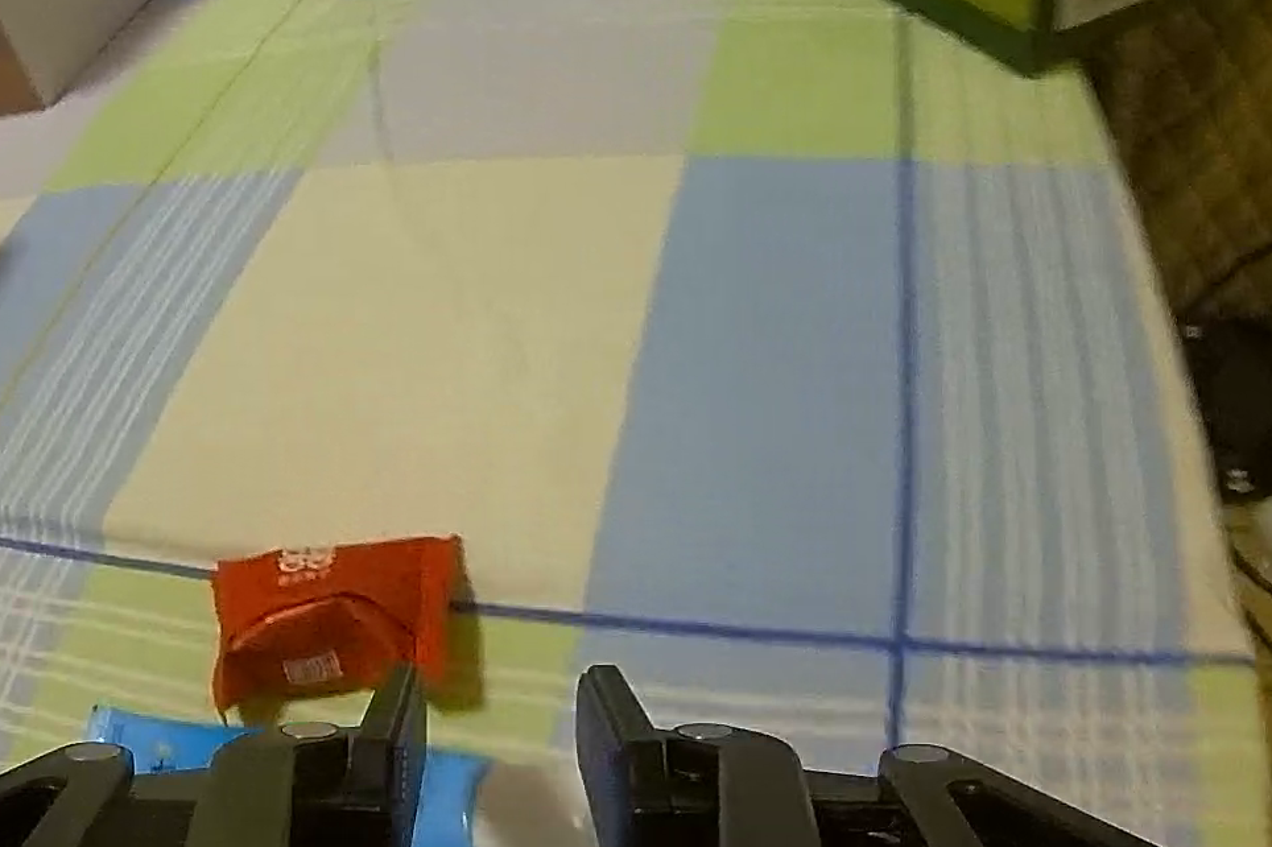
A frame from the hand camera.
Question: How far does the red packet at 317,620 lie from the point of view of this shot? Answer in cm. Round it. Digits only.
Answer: 21

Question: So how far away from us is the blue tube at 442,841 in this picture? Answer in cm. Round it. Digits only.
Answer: 18

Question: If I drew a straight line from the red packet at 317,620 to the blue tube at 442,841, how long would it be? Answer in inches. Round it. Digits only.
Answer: 2

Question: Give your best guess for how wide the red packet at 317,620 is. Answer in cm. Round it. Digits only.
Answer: 3

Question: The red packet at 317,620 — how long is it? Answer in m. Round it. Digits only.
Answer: 0.05

